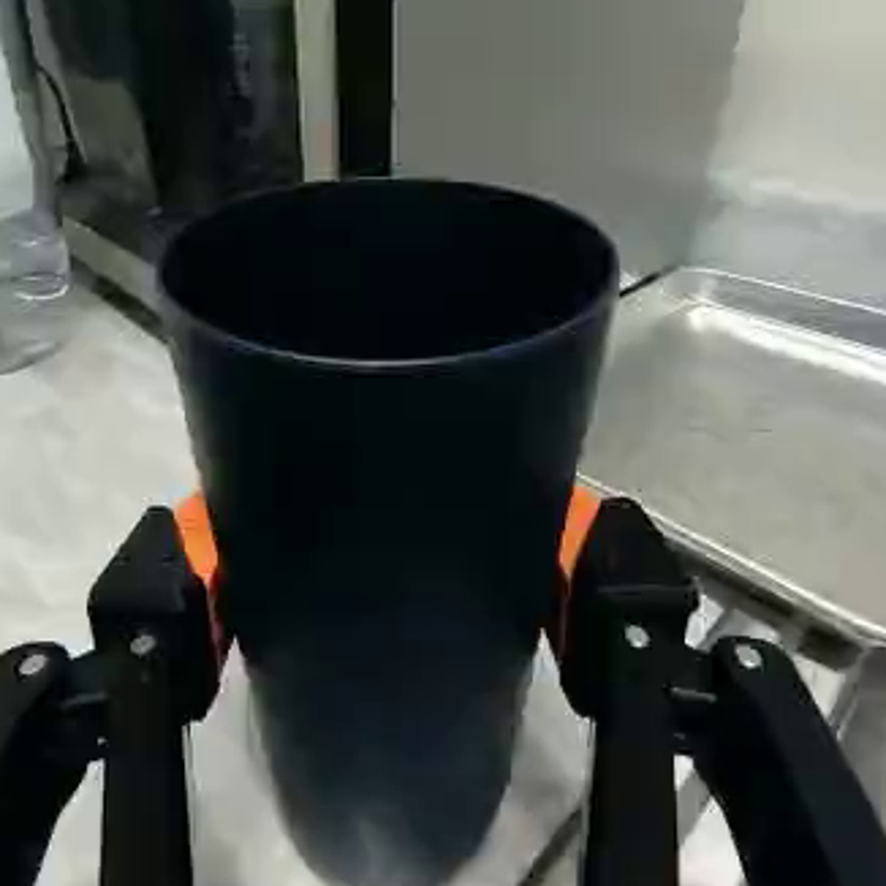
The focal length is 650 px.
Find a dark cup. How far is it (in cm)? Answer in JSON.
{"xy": [392, 341], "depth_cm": 16.2}
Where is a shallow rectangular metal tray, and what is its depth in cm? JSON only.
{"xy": [833, 449], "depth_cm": 35.1}
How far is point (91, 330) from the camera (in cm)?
48.7
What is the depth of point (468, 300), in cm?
15.3
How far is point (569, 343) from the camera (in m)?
0.087
